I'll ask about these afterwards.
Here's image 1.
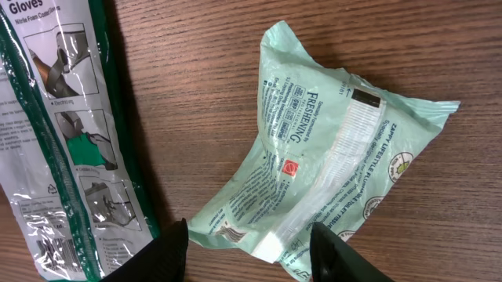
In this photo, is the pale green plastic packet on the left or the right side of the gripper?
Right
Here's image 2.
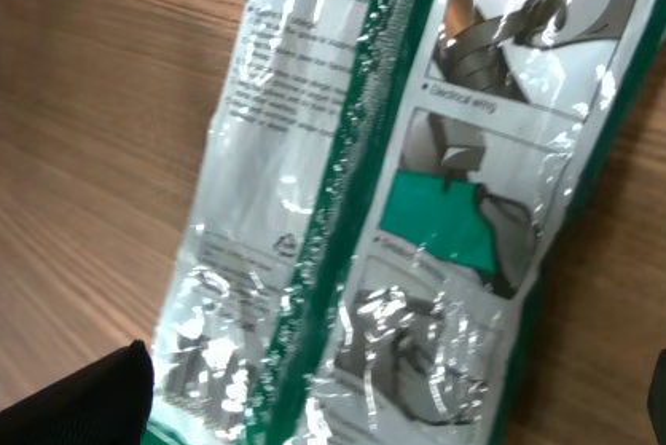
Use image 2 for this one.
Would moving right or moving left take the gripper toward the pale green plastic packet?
Right
